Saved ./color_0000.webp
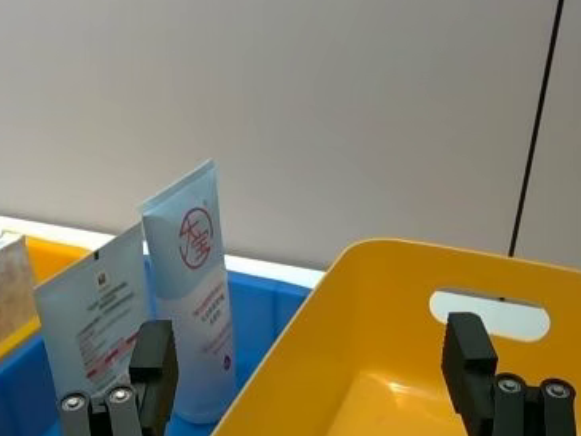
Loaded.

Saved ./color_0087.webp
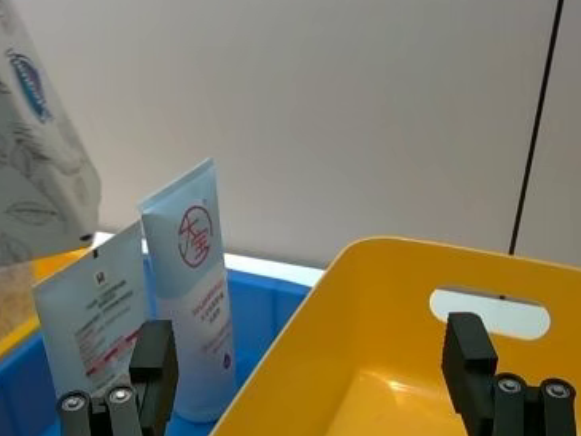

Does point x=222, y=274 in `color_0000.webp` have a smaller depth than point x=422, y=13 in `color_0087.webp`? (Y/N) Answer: Y
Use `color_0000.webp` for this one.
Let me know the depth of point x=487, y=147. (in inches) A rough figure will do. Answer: 21 inches
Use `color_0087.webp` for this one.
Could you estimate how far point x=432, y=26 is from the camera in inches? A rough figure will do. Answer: 19 inches
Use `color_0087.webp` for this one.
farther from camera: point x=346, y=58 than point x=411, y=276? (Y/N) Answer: Y
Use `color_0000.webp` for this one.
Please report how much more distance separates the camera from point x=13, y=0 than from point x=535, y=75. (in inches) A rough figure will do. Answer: 4 inches
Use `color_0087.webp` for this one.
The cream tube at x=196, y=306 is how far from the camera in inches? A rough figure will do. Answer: 15 inches
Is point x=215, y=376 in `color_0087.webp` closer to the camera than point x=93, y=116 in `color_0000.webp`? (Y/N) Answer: Y
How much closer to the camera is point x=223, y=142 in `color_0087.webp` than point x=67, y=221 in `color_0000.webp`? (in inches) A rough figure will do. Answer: 4 inches
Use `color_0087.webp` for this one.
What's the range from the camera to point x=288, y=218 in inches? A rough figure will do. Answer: 24 inches
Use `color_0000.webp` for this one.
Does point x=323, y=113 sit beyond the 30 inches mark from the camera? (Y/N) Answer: N
